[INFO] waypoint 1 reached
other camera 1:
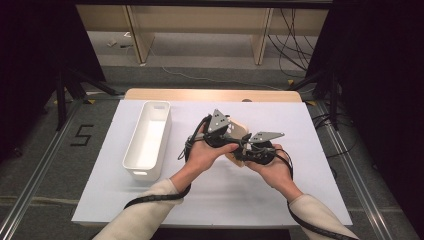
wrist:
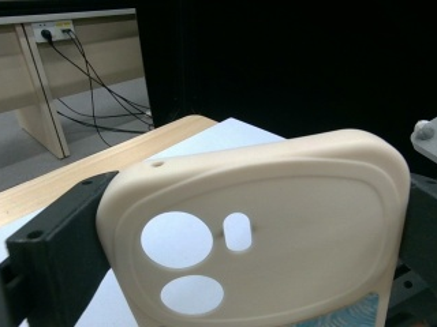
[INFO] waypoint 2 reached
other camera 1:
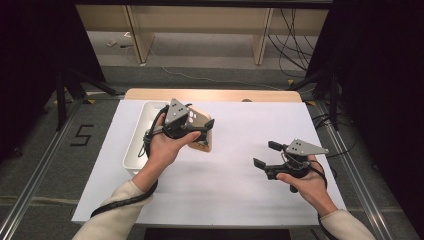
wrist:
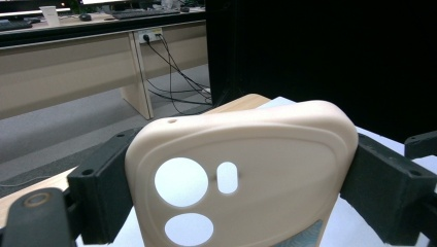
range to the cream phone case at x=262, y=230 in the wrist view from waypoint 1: 8.1 cm
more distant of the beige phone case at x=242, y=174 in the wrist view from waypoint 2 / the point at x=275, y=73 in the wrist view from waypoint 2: The point at x=275, y=73 in the wrist view from waypoint 2
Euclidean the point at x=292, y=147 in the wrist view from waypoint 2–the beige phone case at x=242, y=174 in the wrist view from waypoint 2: 2.0 cm
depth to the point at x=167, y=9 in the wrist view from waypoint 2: 164.4 cm
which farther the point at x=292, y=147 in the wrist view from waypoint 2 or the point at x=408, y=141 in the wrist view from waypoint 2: The point at x=408, y=141 in the wrist view from waypoint 2
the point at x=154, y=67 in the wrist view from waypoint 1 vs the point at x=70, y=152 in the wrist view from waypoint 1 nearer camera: The point at x=154, y=67 in the wrist view from waypoint 1
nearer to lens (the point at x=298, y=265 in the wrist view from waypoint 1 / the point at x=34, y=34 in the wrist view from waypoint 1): The point at x=298, y=265 in the wrist view from waypoint 1
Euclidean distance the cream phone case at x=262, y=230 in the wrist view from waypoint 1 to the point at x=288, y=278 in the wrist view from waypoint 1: 1.9 cm
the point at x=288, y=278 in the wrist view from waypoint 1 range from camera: 8.7 cm
